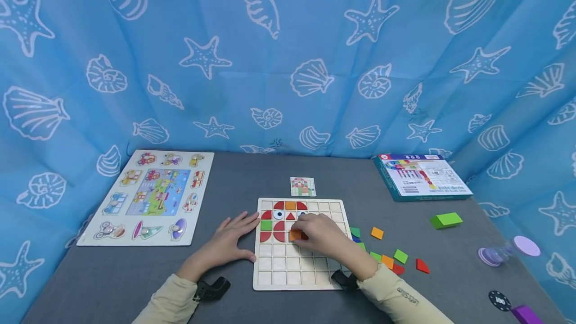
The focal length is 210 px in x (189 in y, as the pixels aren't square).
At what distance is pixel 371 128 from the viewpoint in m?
0.599

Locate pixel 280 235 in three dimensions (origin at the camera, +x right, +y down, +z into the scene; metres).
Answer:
(-0.008, 0.190, 0.488)

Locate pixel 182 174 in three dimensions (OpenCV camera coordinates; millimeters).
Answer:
(-282, 40, 591)

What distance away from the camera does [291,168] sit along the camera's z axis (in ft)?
2.114

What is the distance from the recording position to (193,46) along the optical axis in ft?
1.386

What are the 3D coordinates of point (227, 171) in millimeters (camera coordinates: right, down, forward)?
(-164, 34, 618)

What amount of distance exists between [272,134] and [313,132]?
0.119 m

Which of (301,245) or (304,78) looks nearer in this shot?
(301,245)

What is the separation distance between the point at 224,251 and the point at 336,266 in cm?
23.4

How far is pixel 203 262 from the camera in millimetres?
380

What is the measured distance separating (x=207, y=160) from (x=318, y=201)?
0.346 metres

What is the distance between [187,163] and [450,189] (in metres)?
0.749

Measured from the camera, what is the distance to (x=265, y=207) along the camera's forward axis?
536 mm

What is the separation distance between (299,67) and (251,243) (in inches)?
17.24

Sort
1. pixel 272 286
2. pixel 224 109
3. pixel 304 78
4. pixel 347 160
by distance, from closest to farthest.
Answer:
pixel 272 286 < pixel 304 78 < pixel 224 109 < pixel 347 160

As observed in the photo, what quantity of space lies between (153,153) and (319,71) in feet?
1.735

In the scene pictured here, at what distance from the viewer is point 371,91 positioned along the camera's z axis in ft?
1.685

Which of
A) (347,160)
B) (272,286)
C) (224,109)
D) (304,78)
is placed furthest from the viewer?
(347,160)

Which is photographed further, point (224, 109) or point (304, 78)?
point (224, 109)

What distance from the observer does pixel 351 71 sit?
0.475 metres

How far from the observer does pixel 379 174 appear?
651 millimetres

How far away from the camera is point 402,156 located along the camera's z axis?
68.5cm

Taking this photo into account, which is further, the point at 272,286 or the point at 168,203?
the point at 168,203
